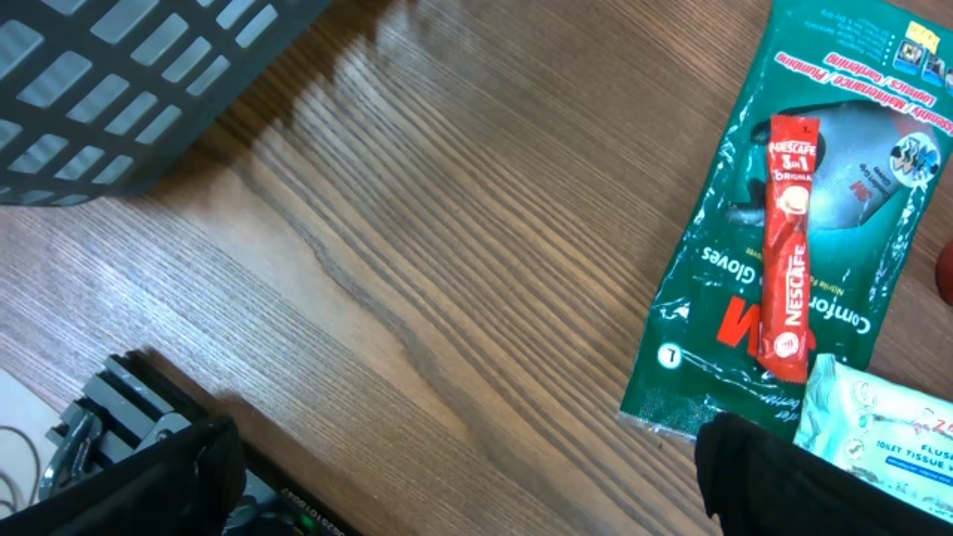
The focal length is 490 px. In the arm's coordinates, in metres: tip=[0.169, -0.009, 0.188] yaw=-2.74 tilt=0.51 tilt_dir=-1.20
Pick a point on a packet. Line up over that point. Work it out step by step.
Packet: pixel (849, 69)
Where the gripper would land: (471, 341)
Gap right in the picture ≈ 0.225 m
Gap up in the picture ≈ 0.165 m
Picture right, in the arm's axes = (cos(yaw), sin(yaw)) = (cos(-2.74), sin(-2.74)) = (-0.920, -0.391)
Picture up, in the arm's axes = (-sin(yaw), cos(yaw)) = (0.391, -0.920)
Move = gap right · picture right + gap up · picture up = 0.225 · (-0.920, -0.391) + 0.165 · (0.391, -0.920) = (-0.142, -0.240) m
Target = tip + move = (0.169, -0.009) + (-0.142, -0.240) = (0.027, -0.249) m
Distance to move = √((-0.142)² + (-0.240)²) = 0.279 m
Lined up already (within 0.02 m)? 0.279 ≥ 0.02, so no
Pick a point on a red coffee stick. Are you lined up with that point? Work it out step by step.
Red coffee stick: pixel (792, 148)
Where the gripper would land: (471, 341)
Gap right in the picture ≈ 0.188 m
Gap up in the picture ≈ 0.116 m
Picture right, in the arm's axes = (cos(yaw), sin(yaw)) = (cos(-2.74), sin(-2.74)) = (-0.920, -0.391)
Picture up, in the arm's axes = (-sin(yaw), cos(yaw)) = (0.391, -0.920)
Move = gap right · picture right + gap up · picture up = 0.188 · (-0.920, -0.391) + 0.116 · (0.391, -0.920) = (-0.128, -0.180) m
Target = tip + move = (0.169, -0.009) + (-0.128, -0.180) = (0.041, -0.189) m
Distance to move = √((-0.128)² + (-0.180)²) = 0.221 m
Lined up (within 0.02 m)? 0.221 ≥ 0.02, so no
